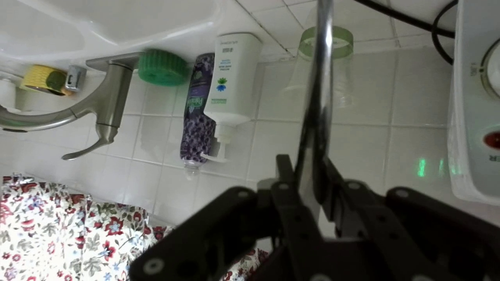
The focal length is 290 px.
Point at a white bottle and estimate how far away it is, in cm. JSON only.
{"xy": [238, 48], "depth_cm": 44.2}
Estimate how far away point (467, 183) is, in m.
0.142
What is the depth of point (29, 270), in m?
0.745
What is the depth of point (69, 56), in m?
0.718
